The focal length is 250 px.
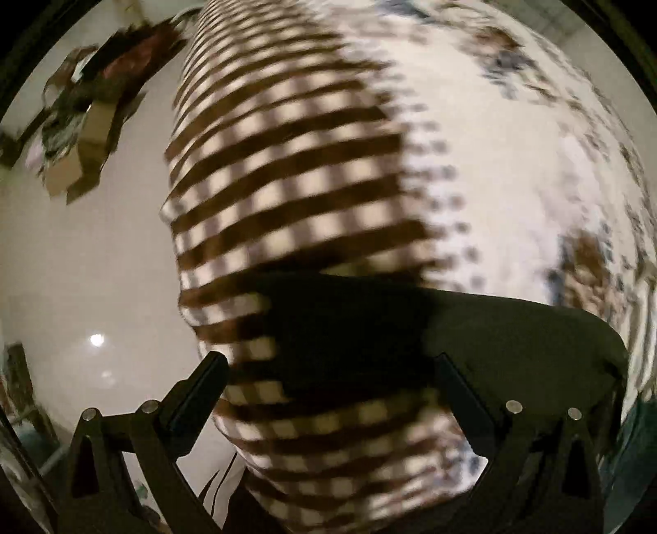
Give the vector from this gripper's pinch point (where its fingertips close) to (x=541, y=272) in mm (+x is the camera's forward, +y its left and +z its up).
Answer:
(12, -161, 39)

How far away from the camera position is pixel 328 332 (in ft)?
0.39

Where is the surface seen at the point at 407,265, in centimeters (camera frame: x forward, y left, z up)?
(12.8, -4.1, 0.6)

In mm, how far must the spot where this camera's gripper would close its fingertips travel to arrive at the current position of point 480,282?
97

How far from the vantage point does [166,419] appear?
0.06 m

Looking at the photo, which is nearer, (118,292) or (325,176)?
(325,176)

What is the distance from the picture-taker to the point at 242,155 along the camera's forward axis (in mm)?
120

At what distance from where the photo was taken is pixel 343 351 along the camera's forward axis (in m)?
0.12

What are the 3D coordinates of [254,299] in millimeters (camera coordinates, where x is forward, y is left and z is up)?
(119, 36, -11)

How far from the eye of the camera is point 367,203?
126 mm

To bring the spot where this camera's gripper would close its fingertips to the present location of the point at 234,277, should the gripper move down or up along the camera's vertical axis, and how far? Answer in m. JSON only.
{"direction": "up", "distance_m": 0.035}

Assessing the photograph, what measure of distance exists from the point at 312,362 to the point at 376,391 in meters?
0.04

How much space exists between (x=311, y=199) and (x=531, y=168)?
19.0cm

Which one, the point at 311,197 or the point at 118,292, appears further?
the point at 118,292

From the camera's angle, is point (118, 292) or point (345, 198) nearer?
point (345, 198)

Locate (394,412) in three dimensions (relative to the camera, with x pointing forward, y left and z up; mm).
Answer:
(119, -35, -73)

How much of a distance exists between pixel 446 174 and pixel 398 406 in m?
0.14

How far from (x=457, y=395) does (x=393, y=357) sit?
4.0cm

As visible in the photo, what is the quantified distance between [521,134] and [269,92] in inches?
8.35

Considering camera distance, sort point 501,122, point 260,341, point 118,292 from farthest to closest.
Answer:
point 118,292
point 501,122
point 260,341

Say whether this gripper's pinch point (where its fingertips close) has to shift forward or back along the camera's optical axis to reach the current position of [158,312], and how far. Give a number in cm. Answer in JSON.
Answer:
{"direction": "forward", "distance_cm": 20.3}

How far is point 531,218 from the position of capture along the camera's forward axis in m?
0.14

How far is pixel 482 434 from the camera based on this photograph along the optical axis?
0.208 ft

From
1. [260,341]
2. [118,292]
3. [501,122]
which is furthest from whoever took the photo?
[118,292]

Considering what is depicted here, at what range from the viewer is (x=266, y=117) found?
0.12m

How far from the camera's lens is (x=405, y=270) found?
12.7 centimetres

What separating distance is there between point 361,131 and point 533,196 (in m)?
0.15
